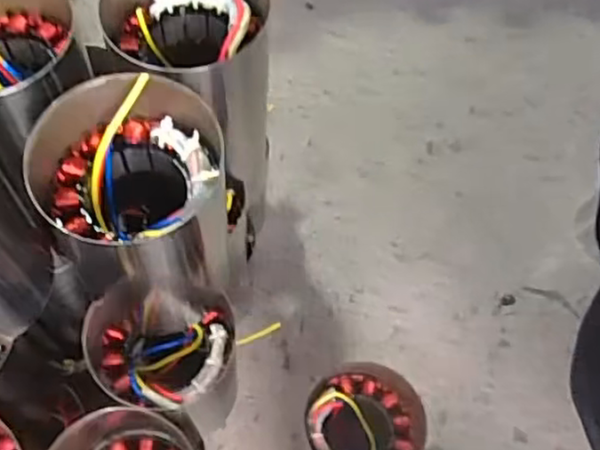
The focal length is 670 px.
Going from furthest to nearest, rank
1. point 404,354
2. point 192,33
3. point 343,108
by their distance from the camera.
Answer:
point 343,108
point 404,354
point 192,33

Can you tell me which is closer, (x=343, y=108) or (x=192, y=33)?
(x=192, y=33)

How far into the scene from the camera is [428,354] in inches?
26.30

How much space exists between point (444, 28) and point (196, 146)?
2.053 feet

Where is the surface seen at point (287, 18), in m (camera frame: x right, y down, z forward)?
(-0.018, -0.266, 0.861)

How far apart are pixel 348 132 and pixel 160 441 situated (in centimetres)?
45.6

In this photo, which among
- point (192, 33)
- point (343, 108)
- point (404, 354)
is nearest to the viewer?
point (192, 33)

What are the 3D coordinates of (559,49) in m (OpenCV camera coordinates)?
(0.314, -0.216, 0.862)

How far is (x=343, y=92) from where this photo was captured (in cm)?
81.4

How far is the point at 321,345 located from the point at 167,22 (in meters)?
0.378

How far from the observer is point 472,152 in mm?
795

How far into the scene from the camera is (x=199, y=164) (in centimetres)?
33.9

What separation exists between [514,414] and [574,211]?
240 millimetres

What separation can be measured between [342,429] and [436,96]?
411 millimetres

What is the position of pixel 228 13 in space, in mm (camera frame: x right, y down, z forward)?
(-42, -121, 379)

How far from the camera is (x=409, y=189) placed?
76.4 cm

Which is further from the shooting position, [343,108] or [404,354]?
[343,108]

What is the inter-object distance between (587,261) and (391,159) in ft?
0.742

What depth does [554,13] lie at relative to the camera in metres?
0.890

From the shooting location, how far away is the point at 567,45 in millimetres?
864

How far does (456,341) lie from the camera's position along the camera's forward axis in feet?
2.221

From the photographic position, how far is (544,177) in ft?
2.576
